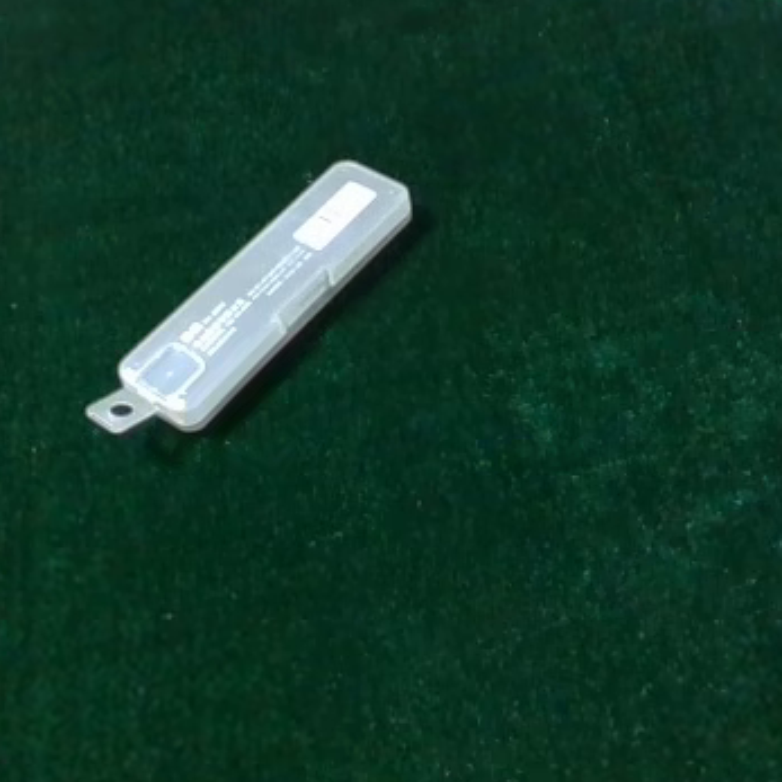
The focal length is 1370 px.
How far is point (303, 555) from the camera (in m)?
0.442
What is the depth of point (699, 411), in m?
0.472
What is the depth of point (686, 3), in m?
0.620
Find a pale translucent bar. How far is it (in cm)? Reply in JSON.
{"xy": [253, 298], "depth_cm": 49.4}
